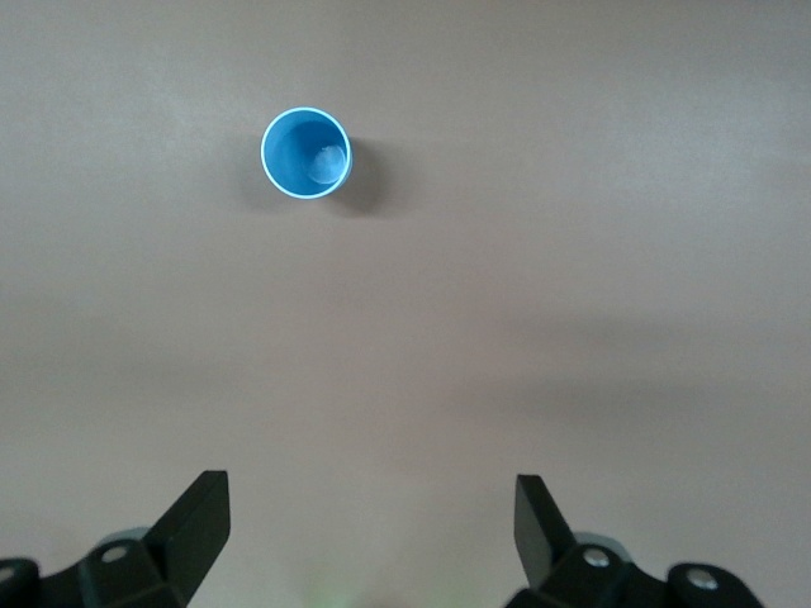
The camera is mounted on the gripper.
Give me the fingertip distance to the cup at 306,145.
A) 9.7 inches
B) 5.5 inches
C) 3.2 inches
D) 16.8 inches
D) 16.8 inches
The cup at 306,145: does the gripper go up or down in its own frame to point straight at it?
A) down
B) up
B) up
